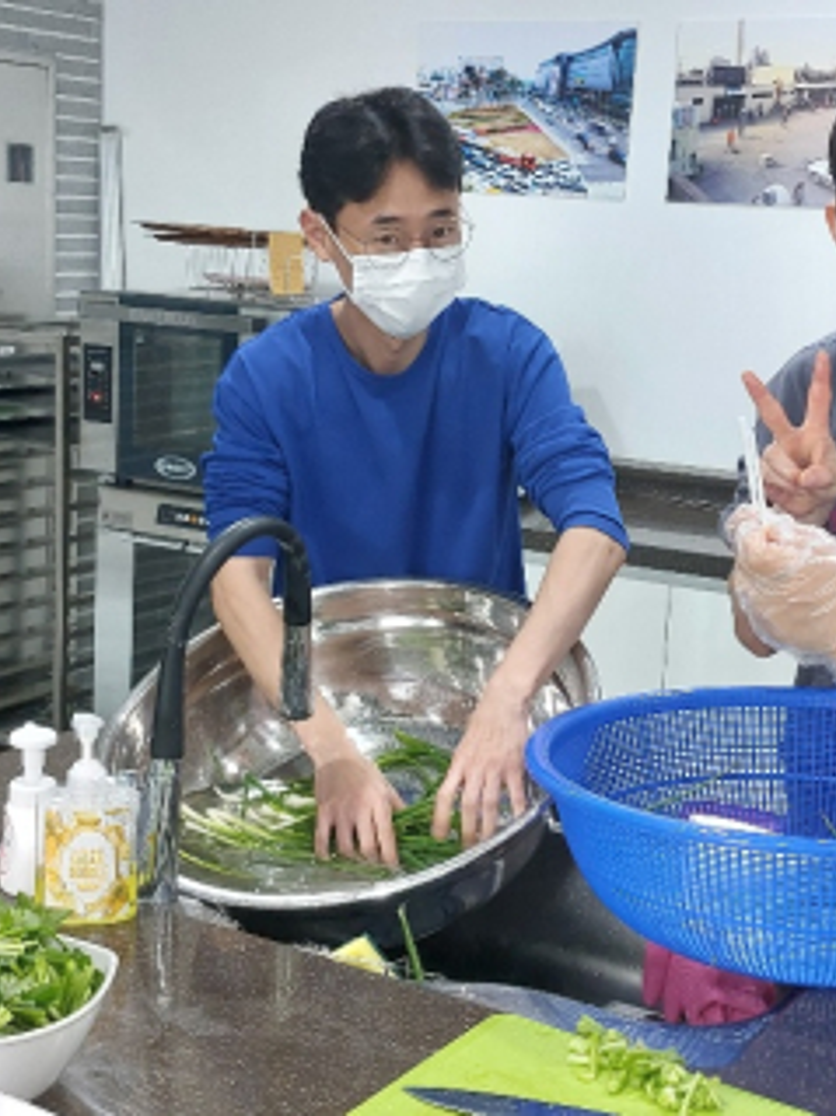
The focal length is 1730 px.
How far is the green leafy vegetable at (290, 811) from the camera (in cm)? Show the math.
Endpoints: (179, 811), (441, 781)
Physical span ≈ 31.0 cm
Apparent span = √((441 − 179)² + (811 − 781)²) = 264 px
Depth = focal length × physical span / apparent span = 1730 × 31.0 / 264 = 203.1 cm
